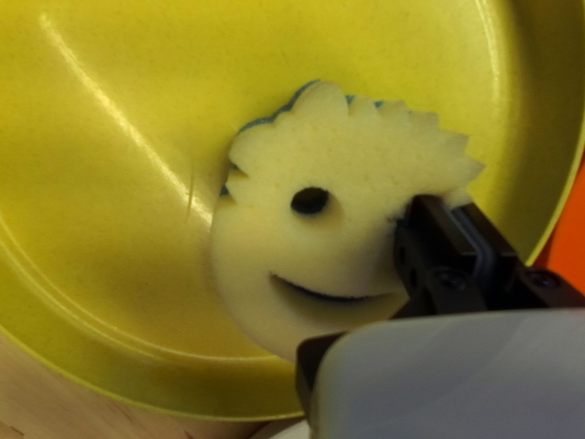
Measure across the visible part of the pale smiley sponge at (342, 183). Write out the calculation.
Real span: about 10.1 cm
Edge pixels: (247, 334), (395, 101)
Span in pixels = sqrt((395 - 247)^2 + (334 - 101)^2) = 276 px
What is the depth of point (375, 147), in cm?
14.0
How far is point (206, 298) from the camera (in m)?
0.201
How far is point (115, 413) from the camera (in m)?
0.227
